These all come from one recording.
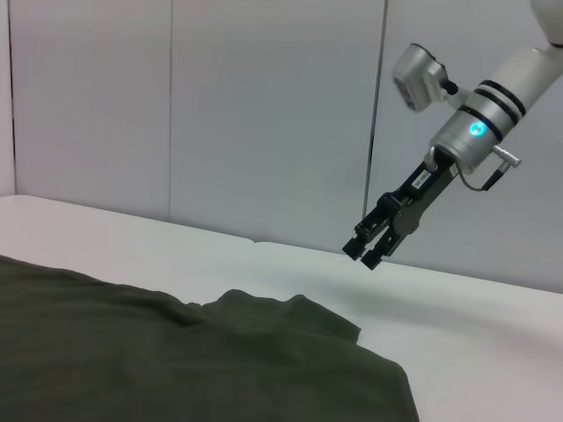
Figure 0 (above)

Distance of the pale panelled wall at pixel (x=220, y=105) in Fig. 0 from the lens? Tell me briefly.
Its depth is about 908 millimeters.
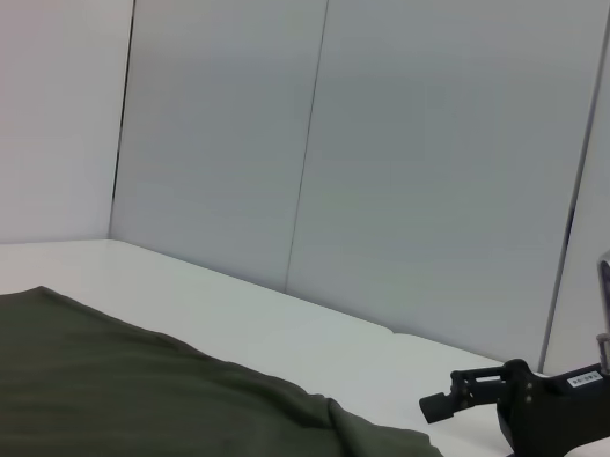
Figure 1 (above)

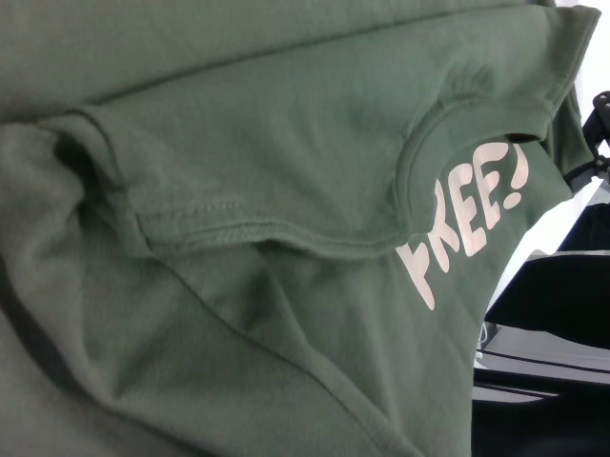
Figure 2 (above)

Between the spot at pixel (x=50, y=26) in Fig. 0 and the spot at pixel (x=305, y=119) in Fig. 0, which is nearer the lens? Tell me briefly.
The closer one is the spot at pixel (x=305, y=119) in Fig. 0.
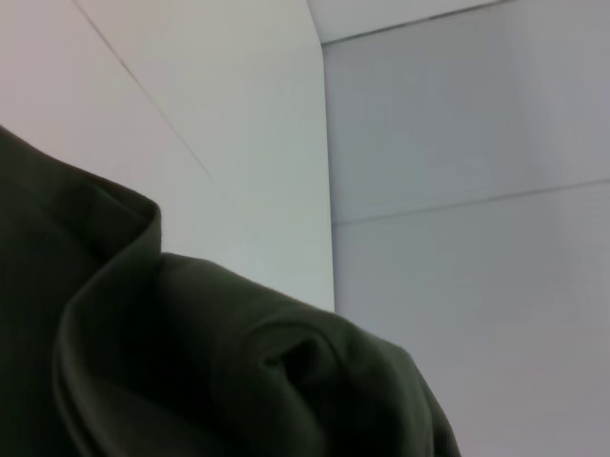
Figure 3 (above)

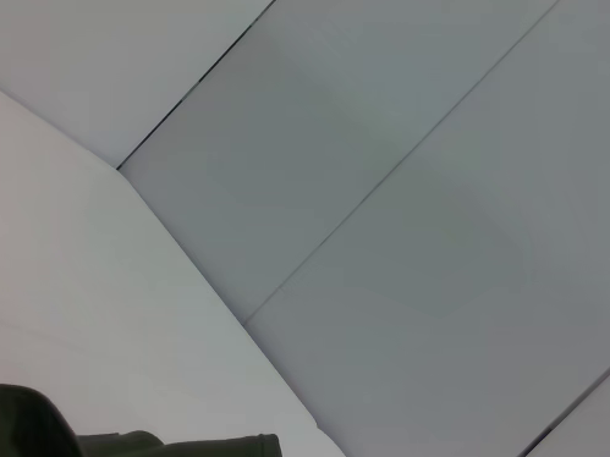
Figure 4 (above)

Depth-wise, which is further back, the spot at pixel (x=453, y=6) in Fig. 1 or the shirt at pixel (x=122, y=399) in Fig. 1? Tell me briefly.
The spot at pixel (x=453, y=6) in Fig. 1 is deeper.
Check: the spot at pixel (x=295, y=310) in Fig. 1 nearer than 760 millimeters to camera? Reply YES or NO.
NO
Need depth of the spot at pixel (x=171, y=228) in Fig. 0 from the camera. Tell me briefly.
956 millimeters from the camera.
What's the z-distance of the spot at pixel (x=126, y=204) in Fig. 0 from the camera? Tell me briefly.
The spot at pixel (x=126, y=204) in Fig. 0 sits about 1026 millimeters away.
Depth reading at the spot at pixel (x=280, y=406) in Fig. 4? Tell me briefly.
Maybe 848 millimeters.
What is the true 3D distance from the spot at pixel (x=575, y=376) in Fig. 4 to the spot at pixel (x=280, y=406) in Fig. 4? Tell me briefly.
That's roughly 325 millimeters.
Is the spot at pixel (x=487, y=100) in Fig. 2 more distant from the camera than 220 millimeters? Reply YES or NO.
YES
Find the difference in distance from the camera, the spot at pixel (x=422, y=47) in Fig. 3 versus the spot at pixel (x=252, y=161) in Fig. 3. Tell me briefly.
438 millimeters, approximately.
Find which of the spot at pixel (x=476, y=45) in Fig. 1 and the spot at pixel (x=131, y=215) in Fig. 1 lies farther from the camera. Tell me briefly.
the spot at pixel (x=131, y=215) in Fig. 1
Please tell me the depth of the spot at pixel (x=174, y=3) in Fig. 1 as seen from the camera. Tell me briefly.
The camera is 1105 millimeters from the spot at pixel (x=174, y=3) in Fig. 1.
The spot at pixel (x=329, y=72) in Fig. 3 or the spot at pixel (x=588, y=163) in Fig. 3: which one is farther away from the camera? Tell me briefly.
The spot at pixel (x=329, y=72) in Fig. 3 is farther.
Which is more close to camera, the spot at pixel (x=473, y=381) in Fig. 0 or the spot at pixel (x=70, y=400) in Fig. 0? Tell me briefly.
The spot at pixel (x=70, y=400) in Fig. 0 is closest.
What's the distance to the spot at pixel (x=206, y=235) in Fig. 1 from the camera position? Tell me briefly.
Maybe 1103 millimeters.
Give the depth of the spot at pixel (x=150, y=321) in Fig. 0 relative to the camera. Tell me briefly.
Depth: 568 millimeters.
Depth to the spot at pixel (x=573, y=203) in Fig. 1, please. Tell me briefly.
It's about 814 millimeters away.
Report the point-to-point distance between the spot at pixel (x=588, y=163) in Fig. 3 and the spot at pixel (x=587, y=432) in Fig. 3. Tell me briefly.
About 370 millimeters apart.
